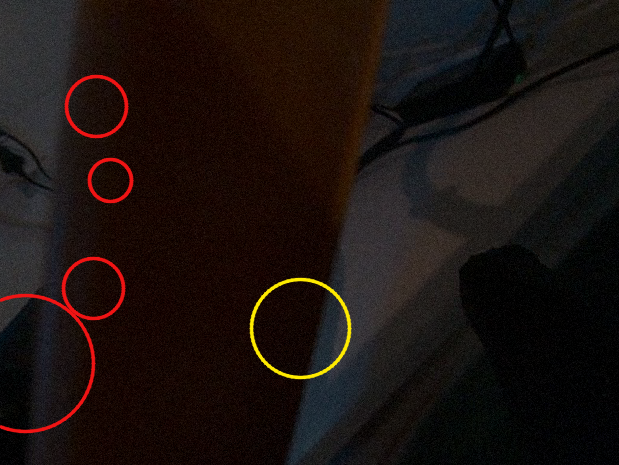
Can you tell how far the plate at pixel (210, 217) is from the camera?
approximately 54 mm
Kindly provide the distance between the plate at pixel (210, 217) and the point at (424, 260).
approximately 289 mm
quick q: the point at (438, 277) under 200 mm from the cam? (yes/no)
no
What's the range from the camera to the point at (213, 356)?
approximately 54 mm
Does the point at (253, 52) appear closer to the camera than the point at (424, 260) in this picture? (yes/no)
yes
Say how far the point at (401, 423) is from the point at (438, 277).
approximately 101 mm
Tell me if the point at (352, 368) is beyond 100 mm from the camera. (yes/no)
yes
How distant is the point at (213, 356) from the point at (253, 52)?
approximately 35 mm
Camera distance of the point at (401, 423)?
approximately 235 mm
